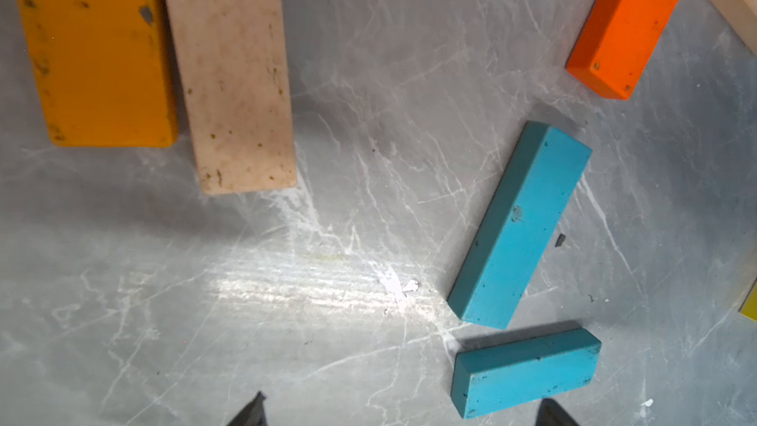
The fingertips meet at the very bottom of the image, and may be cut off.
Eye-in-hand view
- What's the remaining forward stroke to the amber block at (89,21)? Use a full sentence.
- The amber block at (89,21) lies ahead of the gripper tips, along the gripper axis, by 3.8 cm.
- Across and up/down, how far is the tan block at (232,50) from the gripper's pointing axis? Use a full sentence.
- The alignment correction needed for the tan block at (232,50) in the gripper's frame is 4.9 cm left and 8.2 cm up.
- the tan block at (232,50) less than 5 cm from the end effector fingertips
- No.
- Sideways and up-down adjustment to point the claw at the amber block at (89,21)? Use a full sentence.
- You point straight at the amber block at (89,21) after moving 7.9 cm left and 8.9 cm up.
